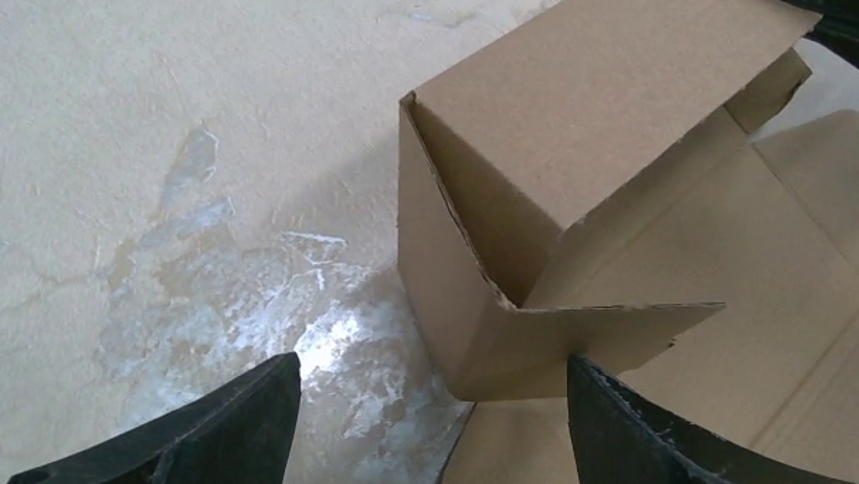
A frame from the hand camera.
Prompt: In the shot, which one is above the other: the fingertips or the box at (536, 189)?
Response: The box at (536, 189)

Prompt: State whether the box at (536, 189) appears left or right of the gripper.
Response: Right

